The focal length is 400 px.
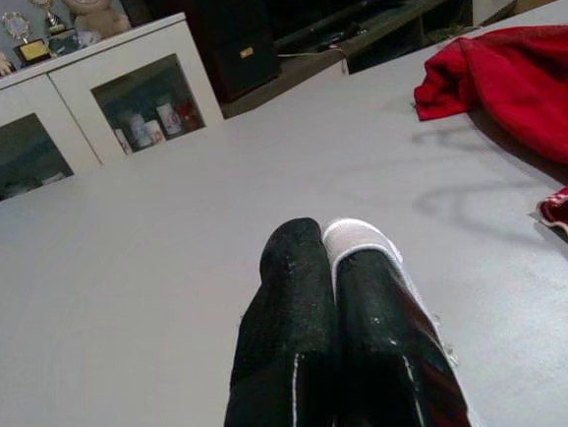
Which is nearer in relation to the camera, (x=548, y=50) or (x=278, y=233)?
(x=278, y=233)

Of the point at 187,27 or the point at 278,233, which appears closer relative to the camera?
the point at 278,233

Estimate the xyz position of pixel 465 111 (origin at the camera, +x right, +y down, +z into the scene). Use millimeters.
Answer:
(224, -126, 487)

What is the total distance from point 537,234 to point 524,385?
12.6 cm

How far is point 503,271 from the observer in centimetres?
26.4

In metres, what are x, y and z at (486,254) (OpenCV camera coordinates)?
(0.145, 0.029, 0.282)

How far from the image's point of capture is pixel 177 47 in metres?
1.104

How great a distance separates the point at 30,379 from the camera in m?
0.320

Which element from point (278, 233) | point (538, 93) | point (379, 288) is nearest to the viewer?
point (379, 288)

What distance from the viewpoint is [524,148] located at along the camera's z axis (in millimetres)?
383

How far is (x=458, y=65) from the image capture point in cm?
49.7

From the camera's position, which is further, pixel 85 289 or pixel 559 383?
pixel 85 289

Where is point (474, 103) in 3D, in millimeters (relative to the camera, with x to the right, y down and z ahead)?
(233, -134, 482)

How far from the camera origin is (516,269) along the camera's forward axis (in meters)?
0.262

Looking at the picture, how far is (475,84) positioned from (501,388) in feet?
1.269

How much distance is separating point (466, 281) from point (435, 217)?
82 millimetres

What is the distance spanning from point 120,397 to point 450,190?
31.4 centimetres

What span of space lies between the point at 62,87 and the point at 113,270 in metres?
0.723

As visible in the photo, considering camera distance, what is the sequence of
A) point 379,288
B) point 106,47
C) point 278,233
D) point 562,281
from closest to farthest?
point 379,288 < point 278,233 < point 562,281 < point 106,47

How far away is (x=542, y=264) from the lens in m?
0.258

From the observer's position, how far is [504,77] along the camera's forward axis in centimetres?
43.2

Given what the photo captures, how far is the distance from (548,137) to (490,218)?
99mm

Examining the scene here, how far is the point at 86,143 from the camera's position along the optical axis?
1.014 meters
